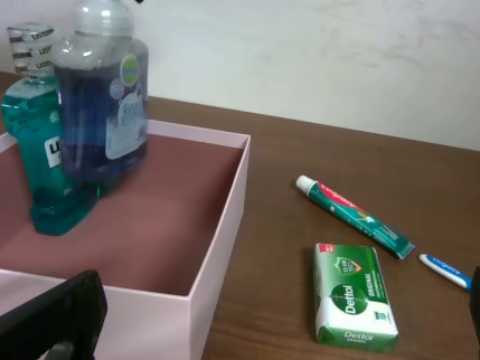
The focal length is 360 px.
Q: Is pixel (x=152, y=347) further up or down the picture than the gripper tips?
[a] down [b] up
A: [a]
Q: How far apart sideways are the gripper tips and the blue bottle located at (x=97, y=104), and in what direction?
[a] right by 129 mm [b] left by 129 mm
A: [b]
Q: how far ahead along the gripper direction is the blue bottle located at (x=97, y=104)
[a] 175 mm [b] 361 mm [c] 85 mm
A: [a]
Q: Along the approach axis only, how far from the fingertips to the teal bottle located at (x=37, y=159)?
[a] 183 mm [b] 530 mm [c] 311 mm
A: [a]
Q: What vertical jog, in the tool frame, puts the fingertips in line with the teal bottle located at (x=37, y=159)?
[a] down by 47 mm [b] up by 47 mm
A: [a]
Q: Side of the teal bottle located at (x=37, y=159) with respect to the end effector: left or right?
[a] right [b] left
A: [b]
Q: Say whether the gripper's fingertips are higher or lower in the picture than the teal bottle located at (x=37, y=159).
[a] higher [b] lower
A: [b]
